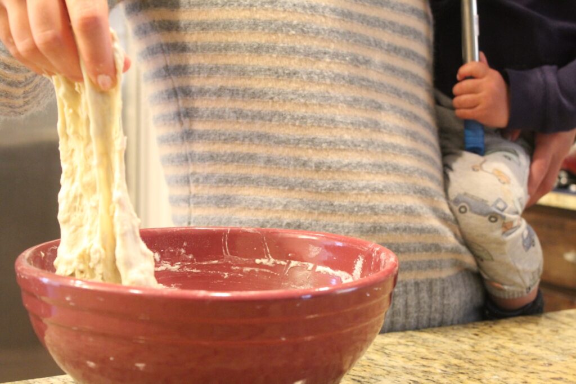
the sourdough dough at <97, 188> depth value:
76 cm.
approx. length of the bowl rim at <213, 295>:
26 cm.
